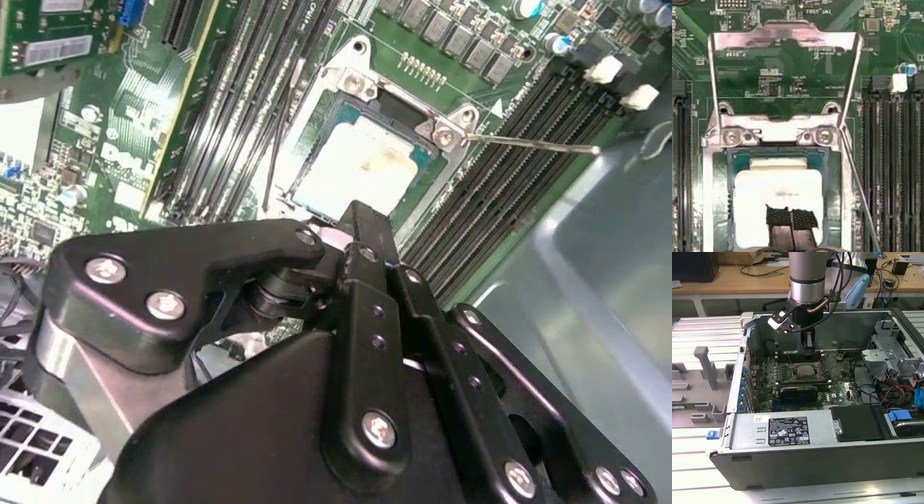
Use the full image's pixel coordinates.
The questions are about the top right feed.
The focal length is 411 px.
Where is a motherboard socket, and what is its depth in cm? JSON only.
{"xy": [714, 200], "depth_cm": 20.8}
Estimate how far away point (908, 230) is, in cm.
21.2
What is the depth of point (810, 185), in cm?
19.9
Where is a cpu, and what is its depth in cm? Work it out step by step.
Location: (777, 198)
Endpoints: (733, 204), (823, 199)
Span in pixels = √((823 - 733)² + (204 - 199)²) = 90 px
True span ≈ 4.4 cm
Depth = focal length × true span / span in pixels = 411 × 4.4 / 90 = 20.1 cm
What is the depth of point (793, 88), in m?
0.213
